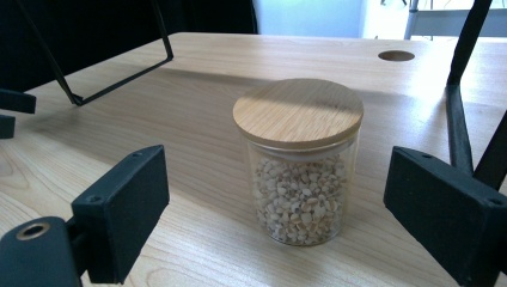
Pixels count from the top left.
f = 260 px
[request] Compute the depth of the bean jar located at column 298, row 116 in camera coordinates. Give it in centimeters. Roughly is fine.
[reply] 13
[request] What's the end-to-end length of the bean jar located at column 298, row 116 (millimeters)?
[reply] 101
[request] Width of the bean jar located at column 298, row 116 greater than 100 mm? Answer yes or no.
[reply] no
